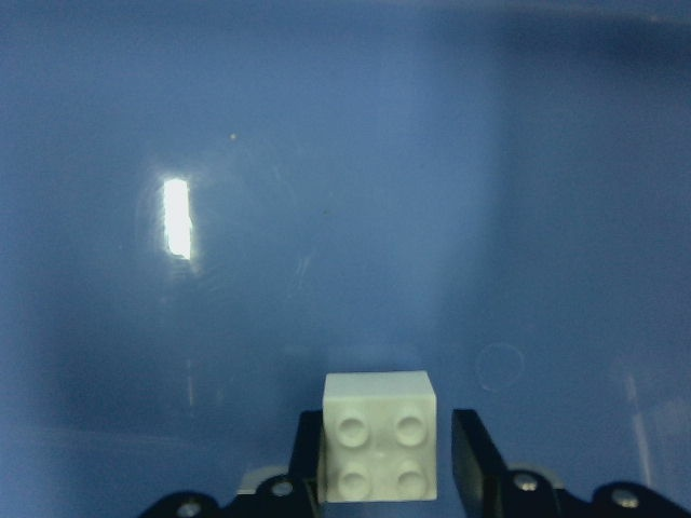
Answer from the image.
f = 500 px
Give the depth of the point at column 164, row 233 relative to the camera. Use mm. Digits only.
153
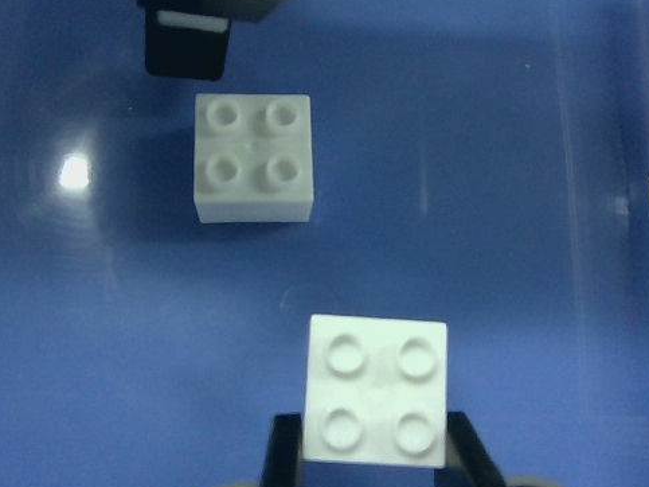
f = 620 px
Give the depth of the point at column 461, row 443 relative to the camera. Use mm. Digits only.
140
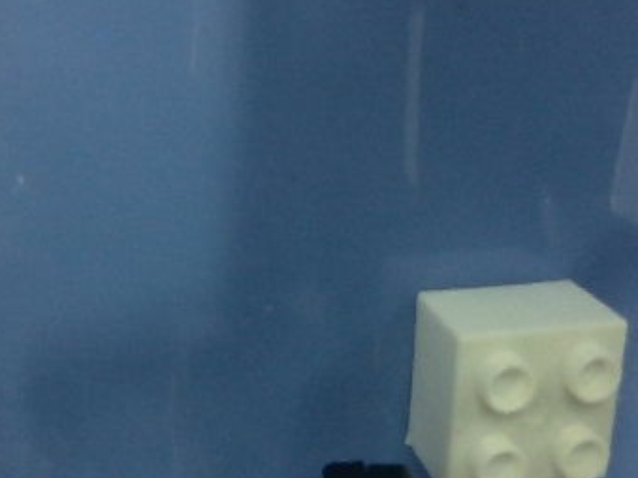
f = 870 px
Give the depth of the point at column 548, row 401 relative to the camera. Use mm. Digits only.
153
